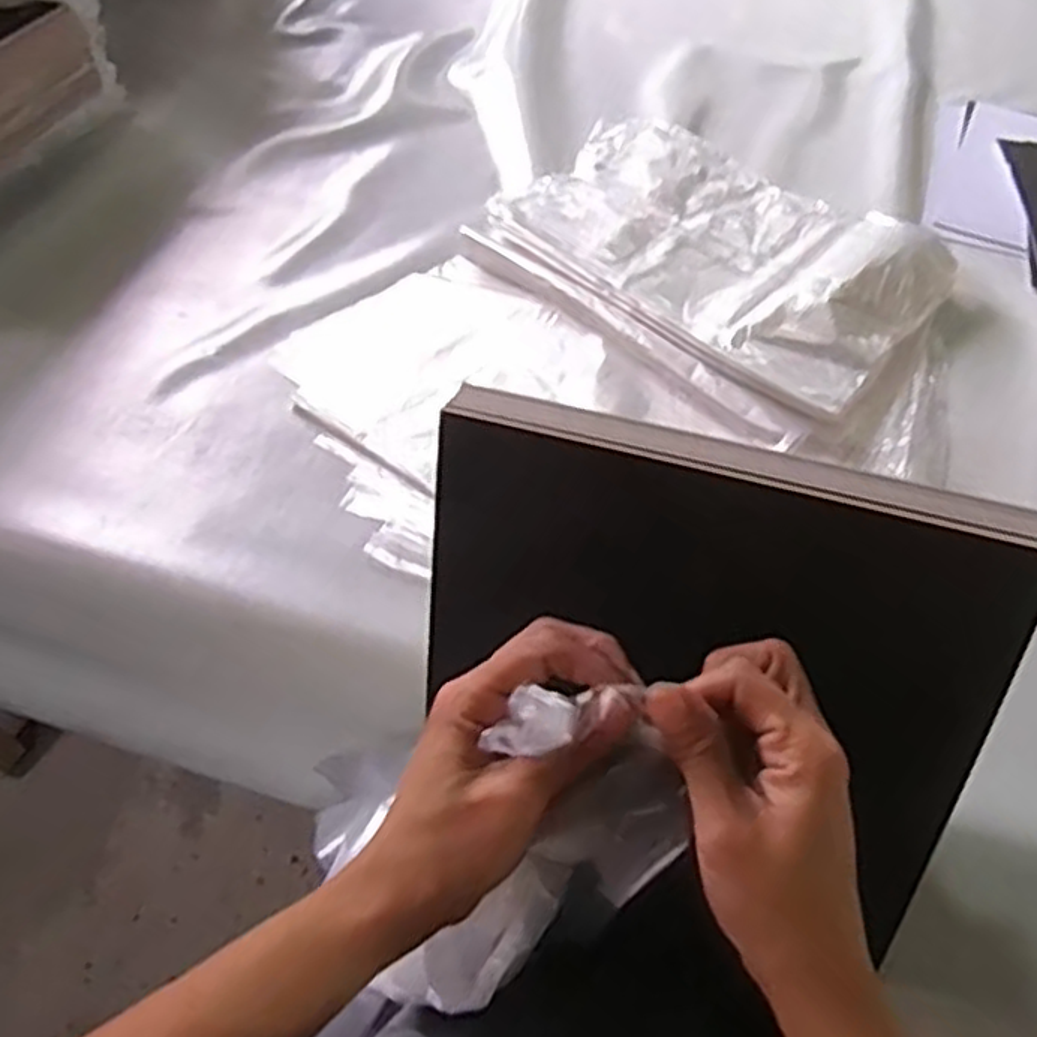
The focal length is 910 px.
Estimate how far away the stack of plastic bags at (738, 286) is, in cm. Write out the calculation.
Opposite edges: (489, 200), (888, 417)
Actual size ≈ 36.2 cm
Apparent size = √((888 − 489)² + (417 − 200)²) = 454 px
Depth = focal length × actual size / apparent size = 910 × 36.2 / 454 = 72.6 cm
